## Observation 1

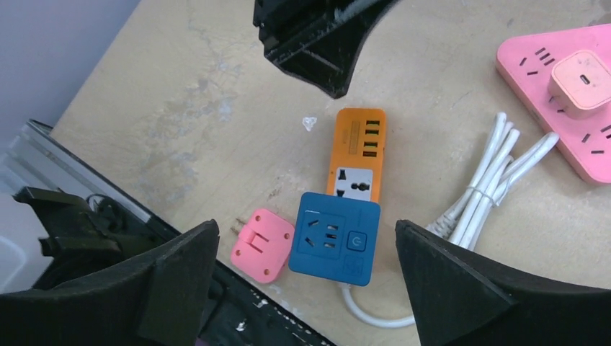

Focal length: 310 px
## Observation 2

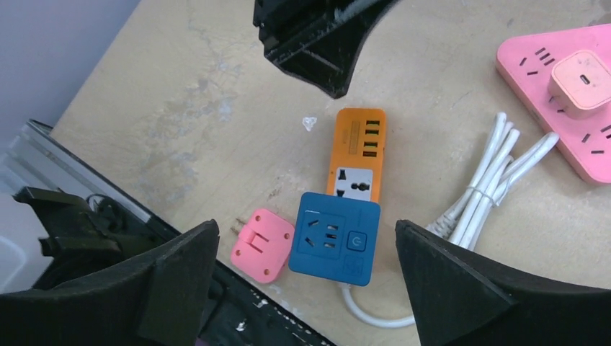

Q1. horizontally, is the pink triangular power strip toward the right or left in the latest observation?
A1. Right

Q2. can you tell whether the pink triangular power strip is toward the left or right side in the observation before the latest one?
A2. Right

